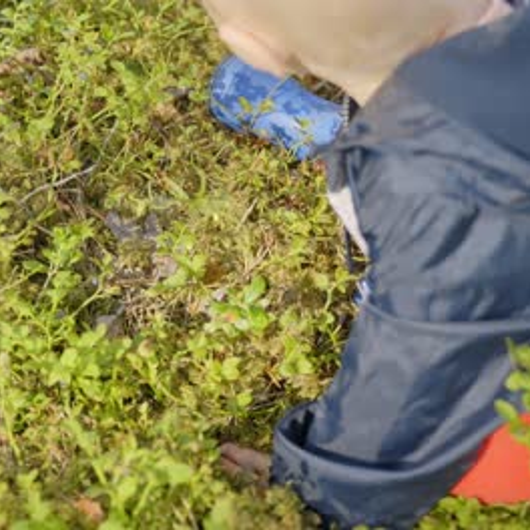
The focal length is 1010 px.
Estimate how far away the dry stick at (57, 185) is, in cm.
263.6
